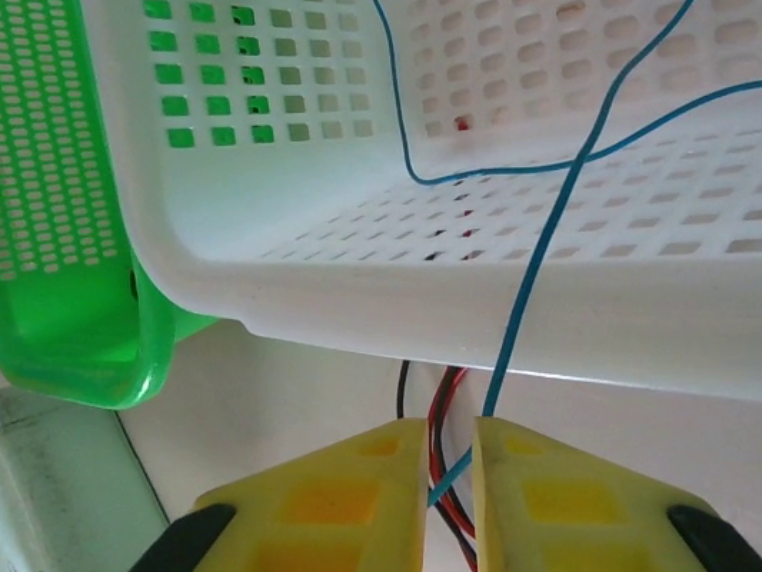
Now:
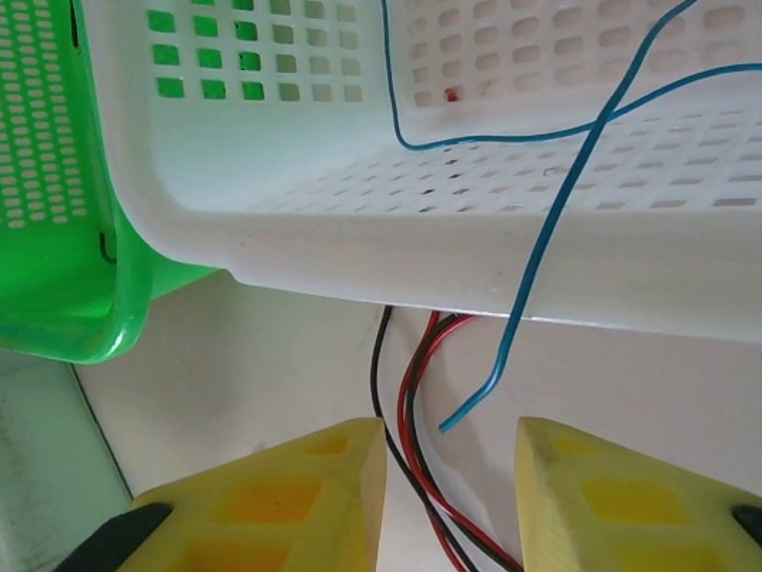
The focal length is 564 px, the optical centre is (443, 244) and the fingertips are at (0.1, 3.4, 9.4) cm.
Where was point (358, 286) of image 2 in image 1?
[363, 339]
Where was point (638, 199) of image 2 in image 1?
[646, 242]
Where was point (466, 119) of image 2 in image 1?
[478, 148]
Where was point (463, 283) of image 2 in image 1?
[466, 337]
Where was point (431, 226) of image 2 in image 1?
[432, 278]
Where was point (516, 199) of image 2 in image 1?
[524, 241]
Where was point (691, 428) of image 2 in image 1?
[725, 459]
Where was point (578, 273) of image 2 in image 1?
[575, 327]
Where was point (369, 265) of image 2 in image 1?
[373, 317]
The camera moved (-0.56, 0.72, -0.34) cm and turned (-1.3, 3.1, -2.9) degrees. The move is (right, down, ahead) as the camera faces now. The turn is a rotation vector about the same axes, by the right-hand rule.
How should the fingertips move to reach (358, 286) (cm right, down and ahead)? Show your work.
In image 1: (363, 339)
Lens distortion: small
Without the rotation = (363, 339) rotated by (1.3, -3.1, 2.9) degrees = (328, 322)
Disparity in y = 322 - 286 = 36 px
Pixels from centre = 322 - 244 = 78 px
Depth = (focal length × move down - pixels from centre × move ahead) / disparity = (564 × 0.72 - 78 × (-0.34)) / 36 = (406.08 - (-26.52)) / 36 = 432.6 / 36 = 12.0 cm
Right of the camera = (x - centre x) × depth / focal length = (358 - 443) × 12.0 / 564 = -1.8 cm
Down from the camera = (y - centre y) × depth / focal length = (286 - 244) × 12.0 / 564 = 0.9 cm
From the fingertips = (right, down, depth) - fingertips = (-1.8, 0.9, 12.0) - (0.1, 3.4, 9.4) = (-1.9, -2.5, 2.6) cm
Would the fingertips close on that exact spot? no
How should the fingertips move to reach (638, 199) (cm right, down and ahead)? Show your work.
In image 1: (646, 242)
Lens distortion: small
Without the rotation = (646, 242) rotated by (1.3, -3.1, 2.9) degrees = (612, 239)
Disparity in y = 239 - 199 = 40 px
Pixels from centre = 239 - 244 = -5 px
Depth = (focal length × move down - pixels from centre × move ahead) / disparity = (564 × 0.72 - (-5) × (-0.34)) / 40 = (406.08 - 1.7) / 40 = 404.38 / 40 = 10.1 cm
Right of the camera = (x - centre x) × depth / focal length = (638 - 443) × 10.1 / 564 = 3.5 cm
Down from the camera = (y - centre y) × depth / focal length = (199 - 244) × 10.1 / 564 = -0.8 cm
From the fingertips = (right, down, depth) - fingertips = (3.5, -0.8, 10.1) - (0.1, 3.4, 9.4) = (3.4, -4.2, 0.7) cm
Would the fingertips close on that exact spot? no
